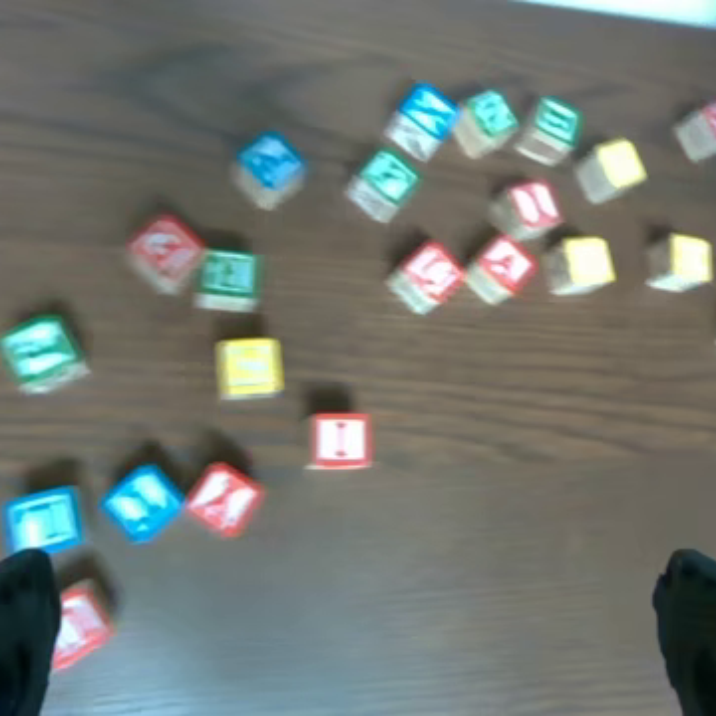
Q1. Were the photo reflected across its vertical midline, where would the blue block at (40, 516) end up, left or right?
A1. right

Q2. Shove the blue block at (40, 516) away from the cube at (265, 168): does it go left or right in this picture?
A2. left

